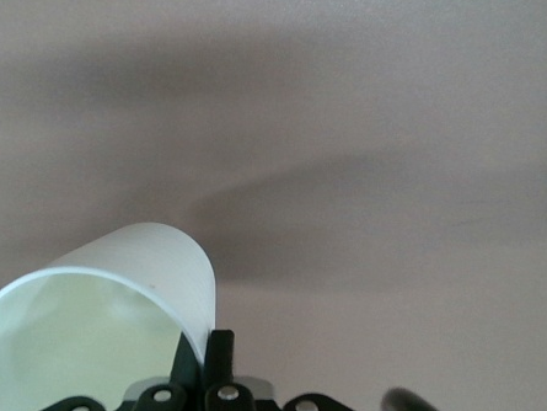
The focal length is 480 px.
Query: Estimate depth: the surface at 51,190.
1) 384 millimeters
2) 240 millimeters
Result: 2
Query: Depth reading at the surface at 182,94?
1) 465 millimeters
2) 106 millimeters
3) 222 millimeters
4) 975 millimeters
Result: 3
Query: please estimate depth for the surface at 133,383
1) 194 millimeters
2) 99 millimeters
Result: 1
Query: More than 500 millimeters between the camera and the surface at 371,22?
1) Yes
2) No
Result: 2
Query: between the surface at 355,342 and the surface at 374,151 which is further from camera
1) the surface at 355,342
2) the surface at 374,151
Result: 1
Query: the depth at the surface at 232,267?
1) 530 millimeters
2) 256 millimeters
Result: 2
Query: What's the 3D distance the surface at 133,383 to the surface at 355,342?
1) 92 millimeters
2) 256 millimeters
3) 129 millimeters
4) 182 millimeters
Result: 3
